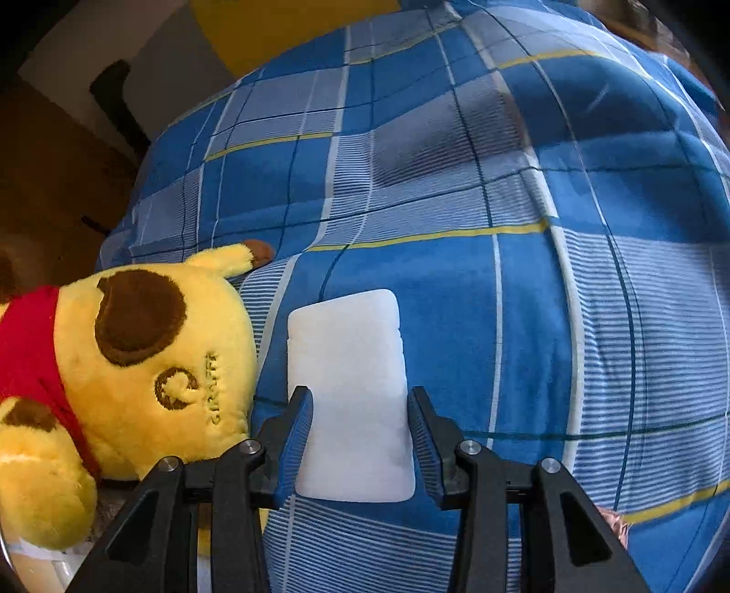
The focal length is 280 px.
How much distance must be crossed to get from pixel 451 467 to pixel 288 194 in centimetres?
25.1

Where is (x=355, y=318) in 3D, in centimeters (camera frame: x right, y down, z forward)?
(-0.1, 0.0, 12.5)

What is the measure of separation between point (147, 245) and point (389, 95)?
36.9 cm

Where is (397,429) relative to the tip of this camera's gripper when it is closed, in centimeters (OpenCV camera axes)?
(1.5, 0.8, -2.2)

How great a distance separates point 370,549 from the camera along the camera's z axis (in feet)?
0.345

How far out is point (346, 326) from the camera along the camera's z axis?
0.412 ft

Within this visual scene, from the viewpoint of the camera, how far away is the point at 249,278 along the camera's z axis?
19.3cm

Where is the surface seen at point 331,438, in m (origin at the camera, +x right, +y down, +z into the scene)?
(-0.011, 0.052, 0.114)

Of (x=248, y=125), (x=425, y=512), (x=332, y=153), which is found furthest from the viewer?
(x=248, y=125)

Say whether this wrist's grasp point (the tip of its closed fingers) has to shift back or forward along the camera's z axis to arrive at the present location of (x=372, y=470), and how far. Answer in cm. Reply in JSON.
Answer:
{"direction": "back", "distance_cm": 2.4}

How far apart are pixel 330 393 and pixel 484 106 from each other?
0.223 metres

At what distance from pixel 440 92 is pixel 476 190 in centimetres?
11.3

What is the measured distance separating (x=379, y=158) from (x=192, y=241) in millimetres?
222

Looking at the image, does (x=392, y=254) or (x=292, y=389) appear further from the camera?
(x=392, y=254)

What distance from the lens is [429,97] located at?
0.186 metres

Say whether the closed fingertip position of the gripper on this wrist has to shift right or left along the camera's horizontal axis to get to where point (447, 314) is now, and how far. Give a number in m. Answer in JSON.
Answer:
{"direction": "right", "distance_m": 0.042}

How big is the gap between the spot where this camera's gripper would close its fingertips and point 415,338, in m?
0.038

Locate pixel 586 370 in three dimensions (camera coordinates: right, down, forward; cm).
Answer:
(10.2, 2.3, 9.3)

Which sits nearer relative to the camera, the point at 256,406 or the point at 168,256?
the point at 256,406

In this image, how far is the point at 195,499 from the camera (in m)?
0.061

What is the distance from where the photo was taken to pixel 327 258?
177 millimetres

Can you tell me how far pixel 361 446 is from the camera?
0.109 m

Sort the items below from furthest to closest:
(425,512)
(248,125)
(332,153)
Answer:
(248,125) > (332,153) > (425,512)

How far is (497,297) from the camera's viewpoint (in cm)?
12.2

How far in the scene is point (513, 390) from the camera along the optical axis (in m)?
0.106

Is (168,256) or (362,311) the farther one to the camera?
(168,256)

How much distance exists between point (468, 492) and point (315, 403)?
3.04 inches
